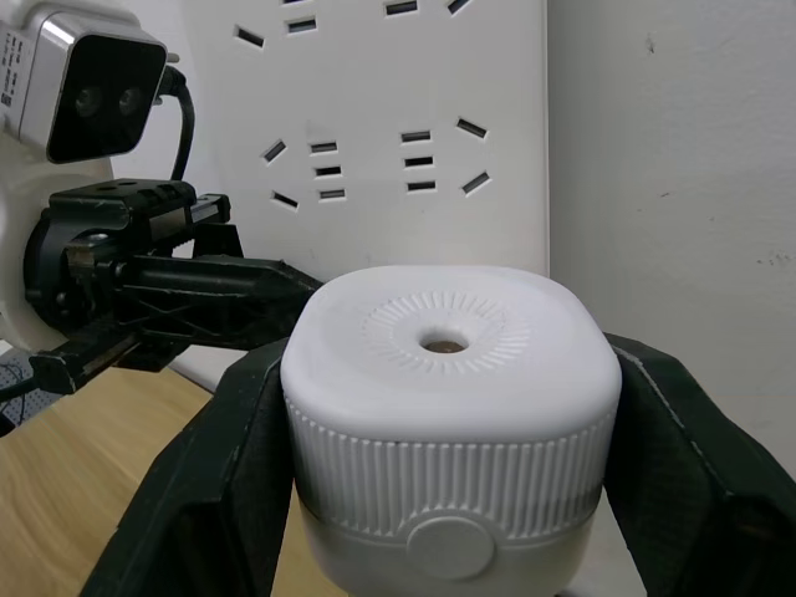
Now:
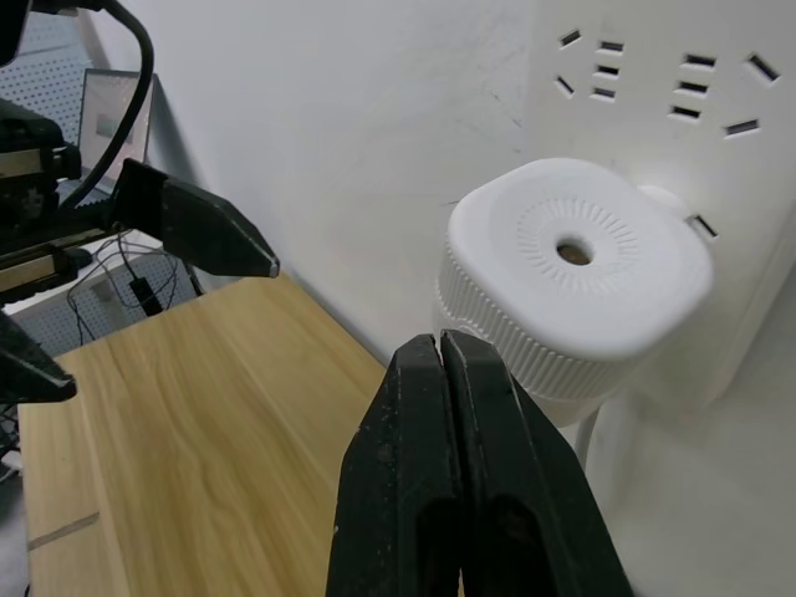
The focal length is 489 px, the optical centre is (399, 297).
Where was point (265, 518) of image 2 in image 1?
out of view
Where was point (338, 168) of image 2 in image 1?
hidden
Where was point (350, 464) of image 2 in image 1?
on the gripper
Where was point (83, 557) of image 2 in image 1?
out of view
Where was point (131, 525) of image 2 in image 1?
out of view
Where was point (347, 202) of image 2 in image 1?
hidden
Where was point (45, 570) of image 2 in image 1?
out of view
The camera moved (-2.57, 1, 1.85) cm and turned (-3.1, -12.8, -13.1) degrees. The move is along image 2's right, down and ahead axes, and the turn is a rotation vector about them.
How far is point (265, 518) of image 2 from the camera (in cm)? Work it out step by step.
In image 1: out of view, so can't triangulate
Depth ≈ 33.9 cm
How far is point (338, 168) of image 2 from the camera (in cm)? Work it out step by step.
In image 1: hidden, so can't triangulate
Depth ≈ 38.7 cm
